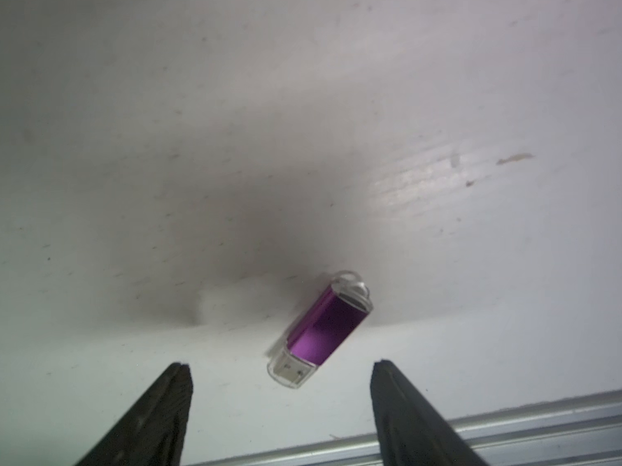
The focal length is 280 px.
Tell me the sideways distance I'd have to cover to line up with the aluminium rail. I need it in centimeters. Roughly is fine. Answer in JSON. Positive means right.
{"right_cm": 12}
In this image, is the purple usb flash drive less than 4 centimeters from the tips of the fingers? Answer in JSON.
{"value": true}
